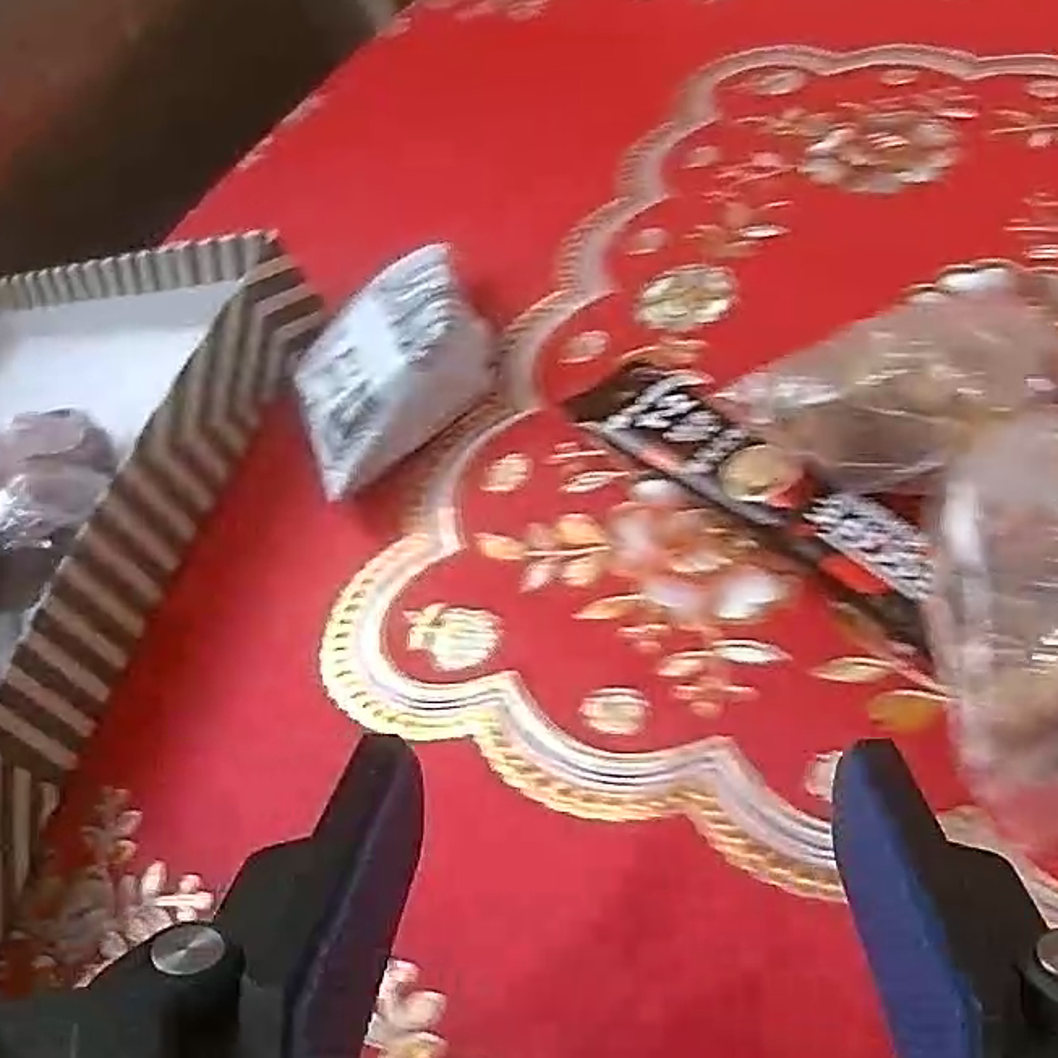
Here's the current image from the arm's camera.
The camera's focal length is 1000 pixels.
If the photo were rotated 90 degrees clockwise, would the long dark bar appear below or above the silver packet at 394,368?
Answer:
below
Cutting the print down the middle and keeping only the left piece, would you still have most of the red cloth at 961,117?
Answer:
no
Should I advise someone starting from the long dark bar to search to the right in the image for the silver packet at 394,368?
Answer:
no
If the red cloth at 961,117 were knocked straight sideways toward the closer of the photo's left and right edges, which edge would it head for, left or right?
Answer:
right
